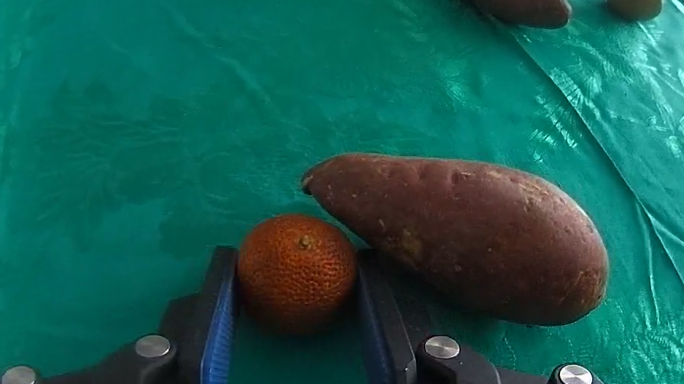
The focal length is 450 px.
**To shift the view from the orange @ (296,264) toward the sweet potato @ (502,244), should the camera pan right or left?**
right

**After the wrist spins the camera 180 degrees about its viewing axis, where does the sweet potato appear, left or right?**
left

